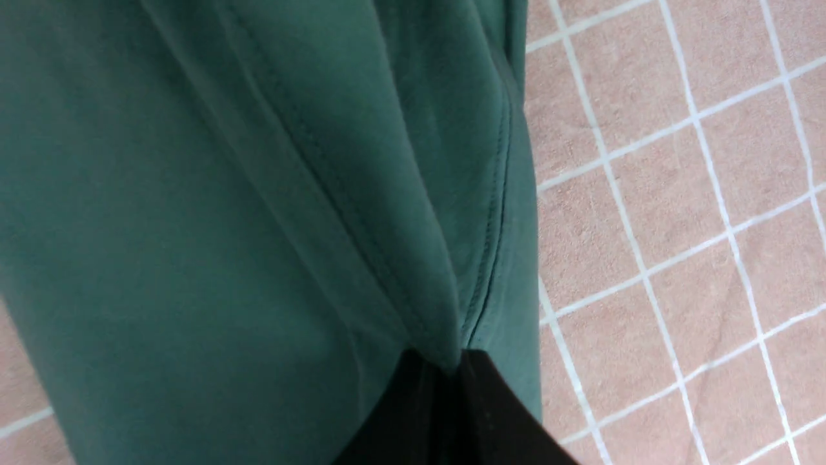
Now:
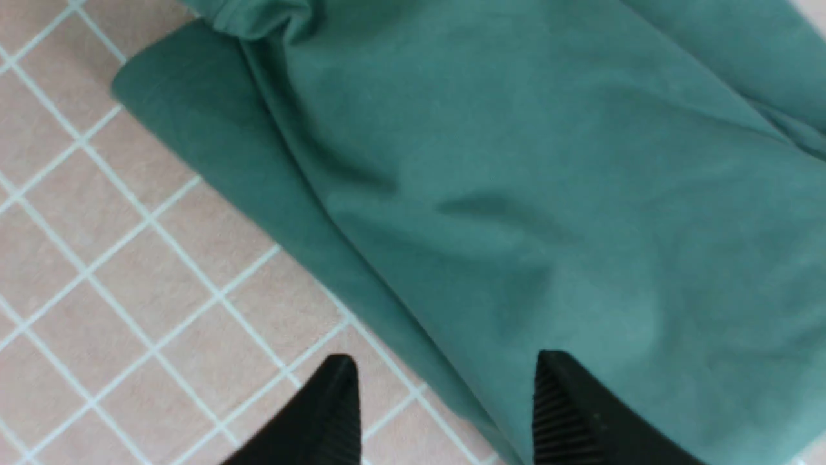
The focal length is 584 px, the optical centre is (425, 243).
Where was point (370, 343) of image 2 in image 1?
out of view
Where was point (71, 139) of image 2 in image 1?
out of view
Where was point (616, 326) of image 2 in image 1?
out of view
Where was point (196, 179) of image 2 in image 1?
out of view
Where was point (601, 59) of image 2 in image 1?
out of view
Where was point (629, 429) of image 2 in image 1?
on the gripper
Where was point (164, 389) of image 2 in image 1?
out of view
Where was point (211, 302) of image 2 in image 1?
out of view
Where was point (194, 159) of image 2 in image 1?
out of view
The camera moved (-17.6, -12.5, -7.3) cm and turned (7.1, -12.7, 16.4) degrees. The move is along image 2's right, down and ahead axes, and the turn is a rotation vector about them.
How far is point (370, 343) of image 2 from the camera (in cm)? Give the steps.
Same point in image 1: out of view, so can't triangulate
Depth: about 26.9 cm
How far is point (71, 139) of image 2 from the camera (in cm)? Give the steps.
Same point in image 1: out of view, so can't triangulate
Depth: about 26.8 cm
